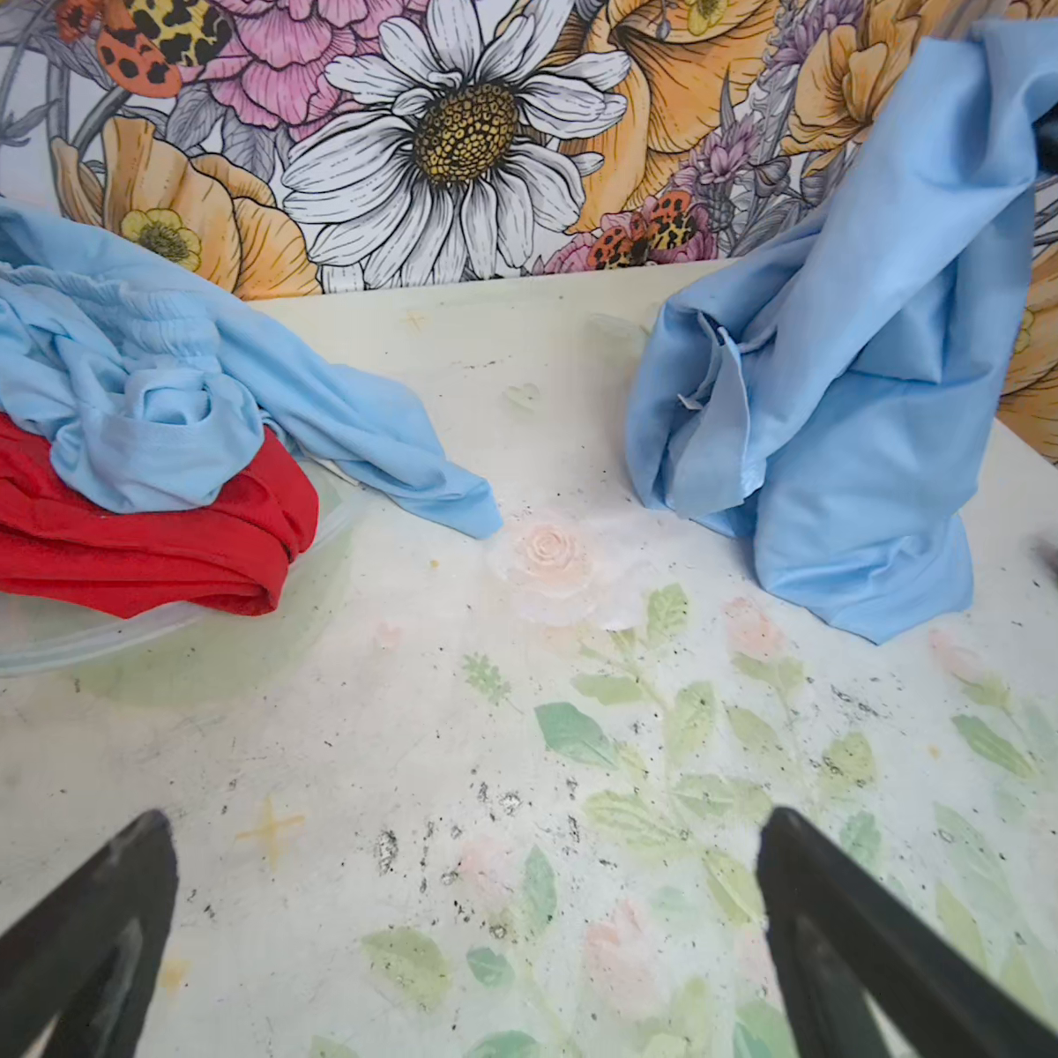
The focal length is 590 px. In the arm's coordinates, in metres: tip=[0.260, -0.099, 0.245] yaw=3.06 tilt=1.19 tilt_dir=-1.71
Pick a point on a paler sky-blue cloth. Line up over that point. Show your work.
Paler sky-blue cloth: pixel (70, 328)
Where the gripper would land: (392, 990)
Offset right in the picture: about -0.194 m
Offset up in the picture: about 0.247 m
Picture right, in the arm's axes = (cos(yaw), sin(yaw)) = (cos(3.06), sin(3.06)) = (-0.997, 0.082)
Picture up, in the arm's axes = (-sin(yaw), cos(yaw)) = (-0.082, -0.997)
Move = offset right * picture right + offset up * picture up = -0.194 * (-0.997, 0.082) + 0.247 * (-0.082, -0.997) = (0.173, -0.262) m
Target = tip + move = (0.260, -0.099) + (0.173, -0.262) = (0.433, -0.361) m
Distance to move = sqrt(0.173^2 + (-0.262)^2) = 0.314 m
Lined up before moving (within 0.02 m)? 0.314 >= 0.02, so no
